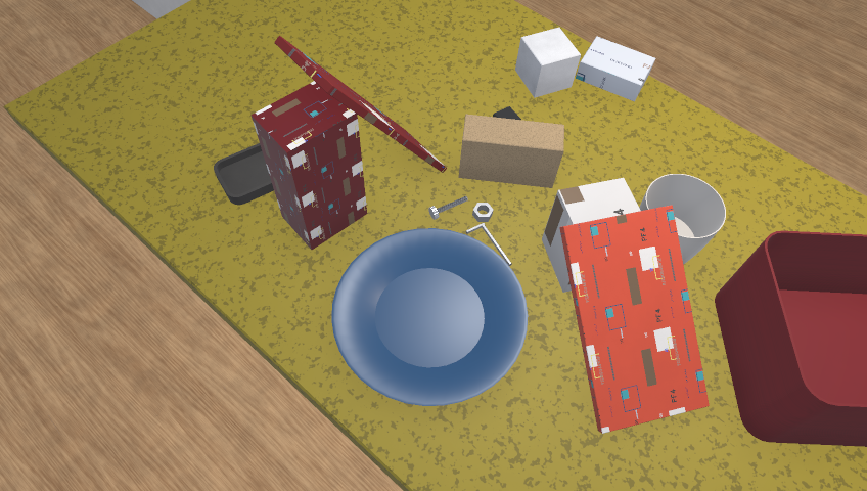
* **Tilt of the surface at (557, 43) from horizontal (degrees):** 0
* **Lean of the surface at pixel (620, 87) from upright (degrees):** 0
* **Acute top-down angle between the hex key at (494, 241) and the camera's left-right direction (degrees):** 61
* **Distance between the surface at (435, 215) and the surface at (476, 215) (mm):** 46
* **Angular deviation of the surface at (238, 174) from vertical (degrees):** 90
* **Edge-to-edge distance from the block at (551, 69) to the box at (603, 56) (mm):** 13
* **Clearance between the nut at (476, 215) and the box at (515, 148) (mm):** 37
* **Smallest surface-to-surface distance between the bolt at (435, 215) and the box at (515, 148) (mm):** 30
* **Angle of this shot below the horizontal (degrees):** 58
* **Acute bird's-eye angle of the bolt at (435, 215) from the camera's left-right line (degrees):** 29
